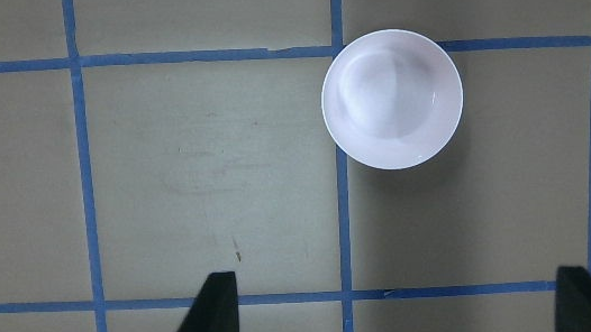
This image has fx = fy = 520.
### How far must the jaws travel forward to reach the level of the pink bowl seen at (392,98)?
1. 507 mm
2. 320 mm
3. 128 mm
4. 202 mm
2. 320 mm

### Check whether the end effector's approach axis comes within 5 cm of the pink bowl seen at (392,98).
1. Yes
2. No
1. Yes

